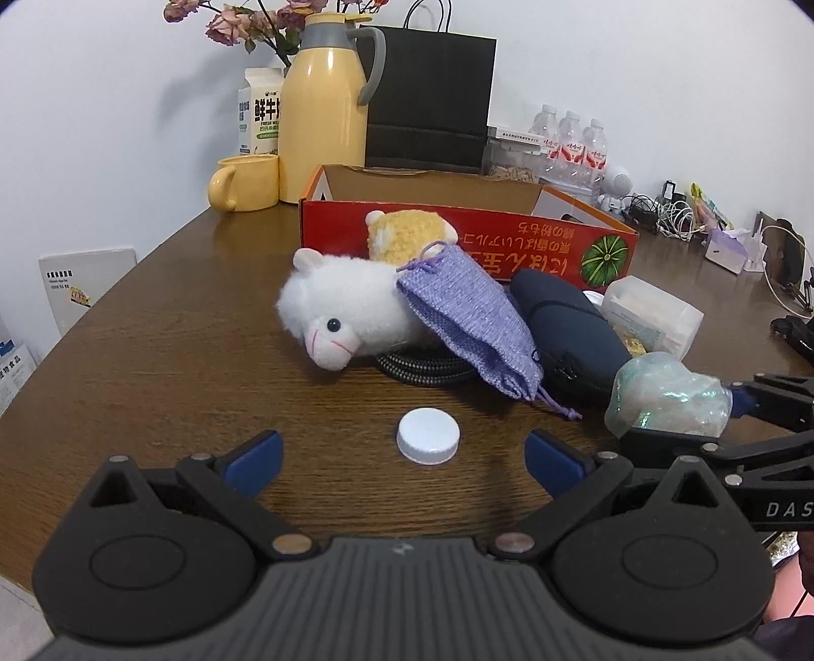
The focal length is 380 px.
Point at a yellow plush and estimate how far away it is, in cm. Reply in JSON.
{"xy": [407, 234], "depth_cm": 23.3}
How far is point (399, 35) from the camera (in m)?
0.517
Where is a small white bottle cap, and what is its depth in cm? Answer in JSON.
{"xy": [429, 438], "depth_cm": 17.0}
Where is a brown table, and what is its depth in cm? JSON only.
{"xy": [178, 356], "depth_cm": 21.6}
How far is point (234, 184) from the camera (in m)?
0.471
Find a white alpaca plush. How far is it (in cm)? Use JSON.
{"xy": [336, 316], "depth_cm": 18.7}
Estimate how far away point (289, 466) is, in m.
0.161
